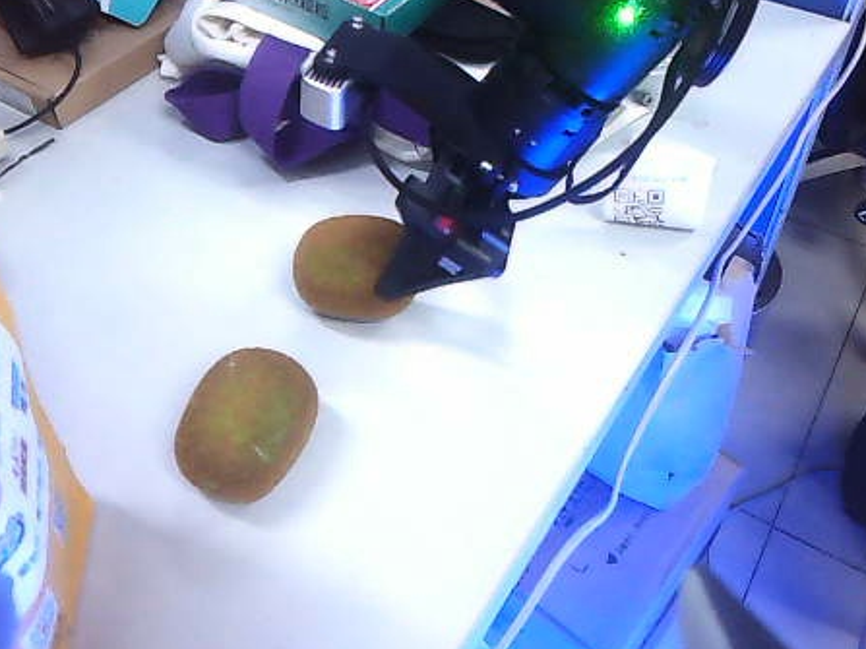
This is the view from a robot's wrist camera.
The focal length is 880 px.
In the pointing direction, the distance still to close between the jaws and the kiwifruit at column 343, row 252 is 0.34 metres.
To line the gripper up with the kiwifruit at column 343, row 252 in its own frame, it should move 0.04 metres to the left and 0.16 metres down.
